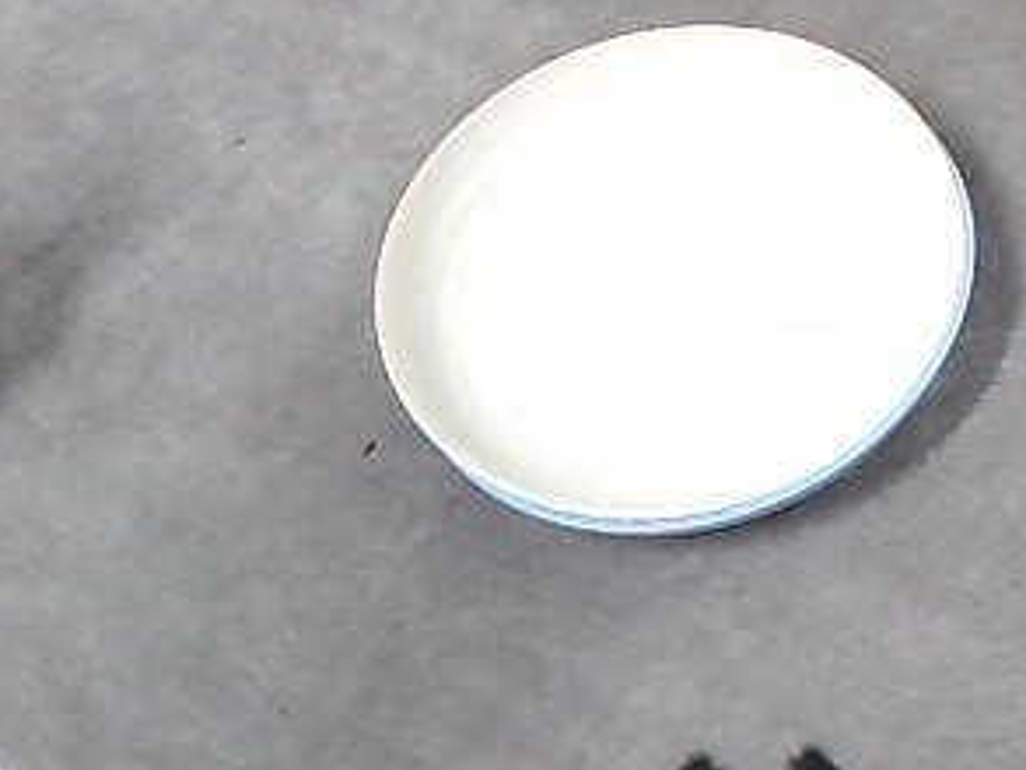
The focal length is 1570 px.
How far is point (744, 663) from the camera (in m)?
0.479
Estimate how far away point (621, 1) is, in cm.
64.8
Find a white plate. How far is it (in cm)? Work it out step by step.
Location: (670, 292)
Edges: (472, 479), (873, 78)
Span in the image = sqrt((873 - 472)^2 + (479 - 78)^2) = 567 px
Actual span: about 19.7 cm
Depth = focal length * actual span / span in the image = 1570 * 19.7 / 567 = 54.5 cm
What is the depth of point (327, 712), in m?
0.504
